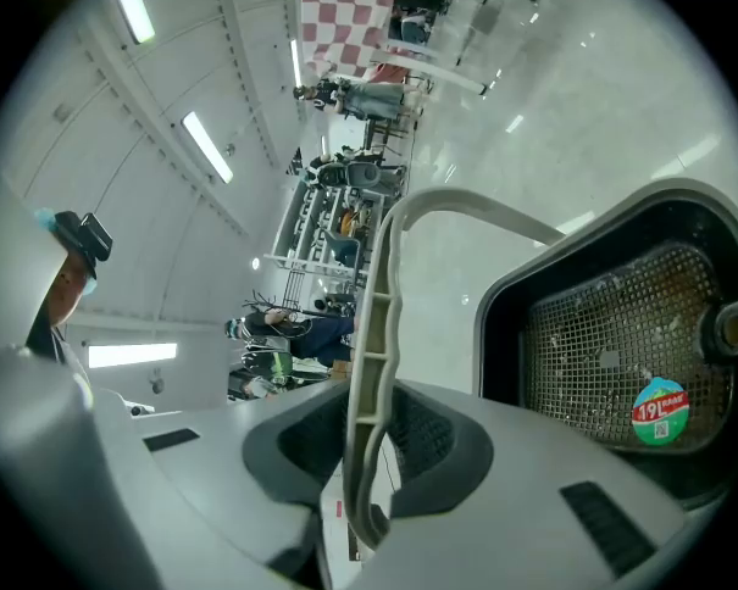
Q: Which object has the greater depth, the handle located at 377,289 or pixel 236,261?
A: Pixel 236,261
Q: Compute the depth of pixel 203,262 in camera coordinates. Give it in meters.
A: Around 2.257 m
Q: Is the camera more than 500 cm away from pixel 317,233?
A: No
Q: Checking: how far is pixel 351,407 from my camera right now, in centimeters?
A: Around 8.1 cm
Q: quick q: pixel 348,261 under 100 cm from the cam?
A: No
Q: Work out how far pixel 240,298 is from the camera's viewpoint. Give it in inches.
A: Around 132.6 in
